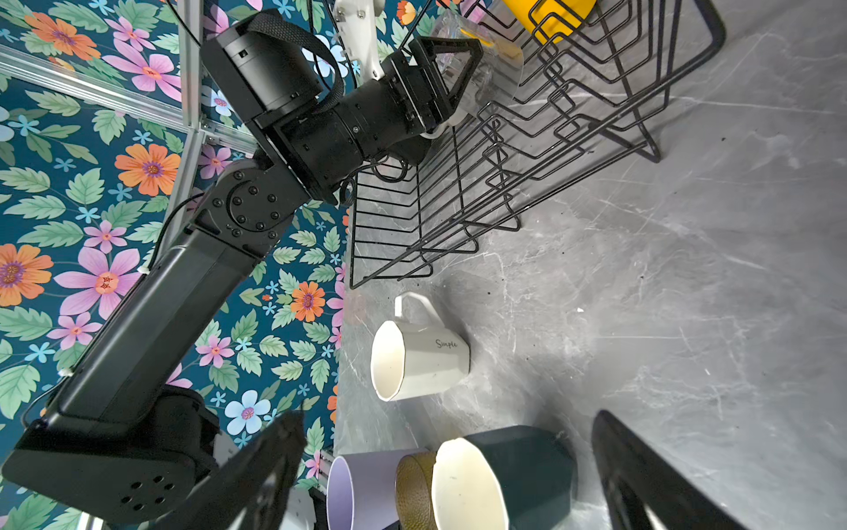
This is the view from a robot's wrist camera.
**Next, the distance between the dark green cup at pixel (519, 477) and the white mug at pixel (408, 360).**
14.8 cm

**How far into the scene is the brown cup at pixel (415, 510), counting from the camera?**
31.3 cm

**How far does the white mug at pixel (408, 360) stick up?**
11.1 cm

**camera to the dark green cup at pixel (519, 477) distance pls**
21.9 cm

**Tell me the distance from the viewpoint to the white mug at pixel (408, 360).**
32.4 cm

